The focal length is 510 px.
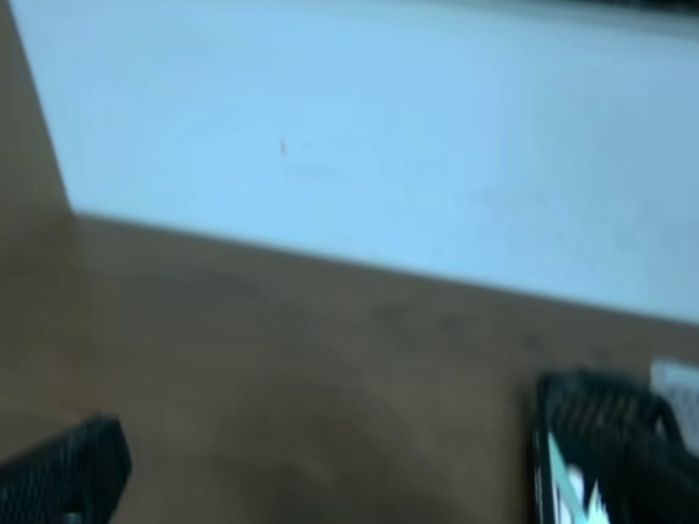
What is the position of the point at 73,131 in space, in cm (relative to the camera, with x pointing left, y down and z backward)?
(37.4, -17.8, -68.4)

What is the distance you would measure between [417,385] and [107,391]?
13.54 inches

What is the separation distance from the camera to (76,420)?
512 mm

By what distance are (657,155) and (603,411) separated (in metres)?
0.303

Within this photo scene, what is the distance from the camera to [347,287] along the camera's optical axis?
2.339 ft

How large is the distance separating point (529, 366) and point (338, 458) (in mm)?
272

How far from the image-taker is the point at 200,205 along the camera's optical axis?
2.390 feet

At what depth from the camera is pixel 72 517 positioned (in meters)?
0.082

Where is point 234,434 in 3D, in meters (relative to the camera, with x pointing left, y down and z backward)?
(0.118, 0.177, -0.515)

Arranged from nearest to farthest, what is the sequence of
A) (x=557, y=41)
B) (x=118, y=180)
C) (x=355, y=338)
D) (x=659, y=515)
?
(x=659, y=515) < (x=557, y=41) < (x=355, y=338) < (x=118, y=180)

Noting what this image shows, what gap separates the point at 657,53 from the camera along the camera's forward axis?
514 millimetres

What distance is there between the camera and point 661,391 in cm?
49.9

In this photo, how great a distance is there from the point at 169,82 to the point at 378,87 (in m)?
0.257

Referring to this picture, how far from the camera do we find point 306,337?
63.2 centimetres

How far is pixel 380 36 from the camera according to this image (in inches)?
21.45

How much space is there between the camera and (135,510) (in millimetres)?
447

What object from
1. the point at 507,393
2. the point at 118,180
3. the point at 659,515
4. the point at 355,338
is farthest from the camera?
the point at 118,180

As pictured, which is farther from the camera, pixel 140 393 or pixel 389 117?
pixel 389 117

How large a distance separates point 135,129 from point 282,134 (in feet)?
0.659

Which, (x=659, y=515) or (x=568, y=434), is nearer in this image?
(x=659, y=515)

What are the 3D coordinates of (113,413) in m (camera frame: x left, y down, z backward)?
(0.245, 0.158, -0.523)

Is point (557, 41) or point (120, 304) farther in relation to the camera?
point (120, 304)

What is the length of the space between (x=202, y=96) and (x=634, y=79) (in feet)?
1.623
